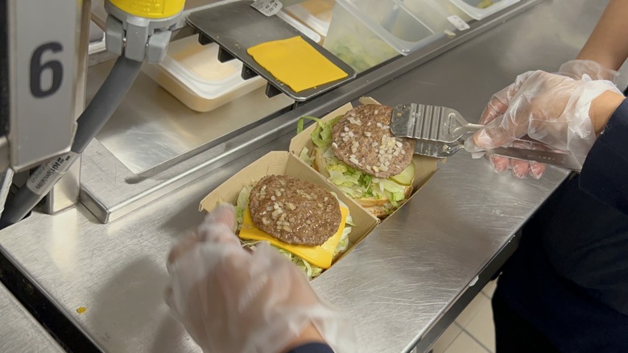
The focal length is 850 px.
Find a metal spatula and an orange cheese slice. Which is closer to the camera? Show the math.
Metal spatula: at (455, 132), depth ≈ 90.2 cm
Orange cheese slice: at (299, 251), depth ≈ 80.9 cm
Depths: 80.9 < 90.2
Answer: orange cheese slice
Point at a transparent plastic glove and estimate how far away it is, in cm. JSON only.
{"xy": [540, 118], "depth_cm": 87.5}
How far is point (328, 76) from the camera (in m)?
0.969
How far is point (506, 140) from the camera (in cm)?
89.6
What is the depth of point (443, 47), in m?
1.172
